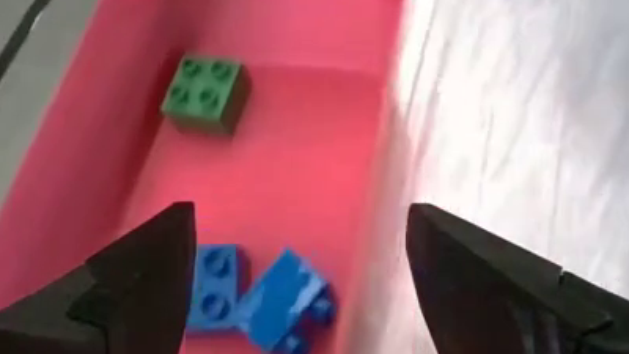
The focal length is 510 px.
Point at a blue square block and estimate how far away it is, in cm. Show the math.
Position in the image: (286, 304)
Endpoints: (259, 345), (317, 273)
Apparent size = sqrt((317 - 259)^2 + (345 - 273)^2) = 92 px
Actual size: about 3.1 cm
Distance from the camera = focal length * actual size / apparent size = 510 * 3.1 / 92 = 17.2 cm
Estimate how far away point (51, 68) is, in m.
1.546
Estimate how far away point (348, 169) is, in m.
0.224
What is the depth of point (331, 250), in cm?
20.9
